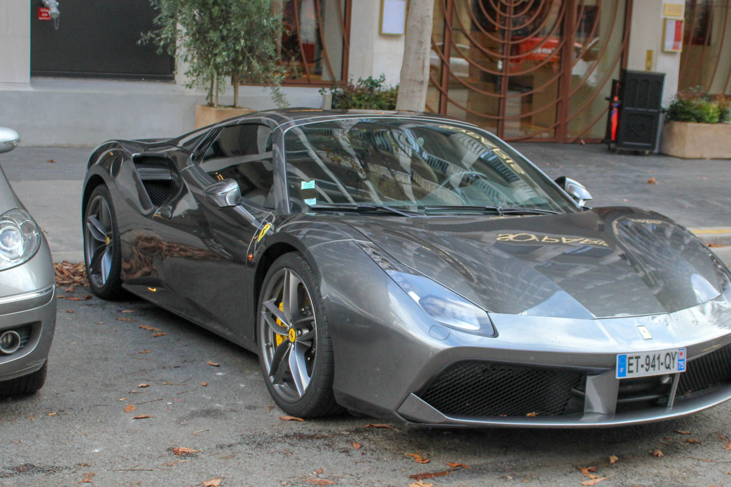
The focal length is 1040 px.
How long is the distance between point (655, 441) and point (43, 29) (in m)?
10.9

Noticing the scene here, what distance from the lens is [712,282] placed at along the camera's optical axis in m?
4.50

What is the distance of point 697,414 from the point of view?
4707mm

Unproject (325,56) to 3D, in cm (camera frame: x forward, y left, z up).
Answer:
(1511, 57, 270)

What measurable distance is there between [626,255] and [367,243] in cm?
116

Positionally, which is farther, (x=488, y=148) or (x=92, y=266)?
(x=92, y=266)

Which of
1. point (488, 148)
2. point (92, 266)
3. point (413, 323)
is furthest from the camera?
point (92, 266)

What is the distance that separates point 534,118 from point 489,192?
479 inches

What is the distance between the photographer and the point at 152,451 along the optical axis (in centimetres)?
409

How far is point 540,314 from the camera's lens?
392 centimetres

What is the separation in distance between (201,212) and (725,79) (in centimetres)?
1545

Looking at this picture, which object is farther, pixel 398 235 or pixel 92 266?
pixel 92 266

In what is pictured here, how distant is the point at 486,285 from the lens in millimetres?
4042

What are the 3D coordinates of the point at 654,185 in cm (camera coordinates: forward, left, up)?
(1266, -357, 72)

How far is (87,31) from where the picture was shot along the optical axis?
13418mm

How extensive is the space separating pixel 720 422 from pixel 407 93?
18.7 feet

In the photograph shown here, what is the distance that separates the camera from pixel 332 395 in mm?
4286

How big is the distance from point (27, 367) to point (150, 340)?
1.38 meters

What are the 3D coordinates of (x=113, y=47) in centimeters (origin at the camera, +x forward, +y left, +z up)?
(1360, 322, 252)

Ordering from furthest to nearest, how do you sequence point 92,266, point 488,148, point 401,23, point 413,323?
point 401,23 → point 92,266 → point 488,148 → point 413,323

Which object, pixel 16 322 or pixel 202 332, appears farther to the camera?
pixel 202 332

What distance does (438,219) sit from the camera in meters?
4.76

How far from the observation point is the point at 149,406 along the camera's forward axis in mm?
4624
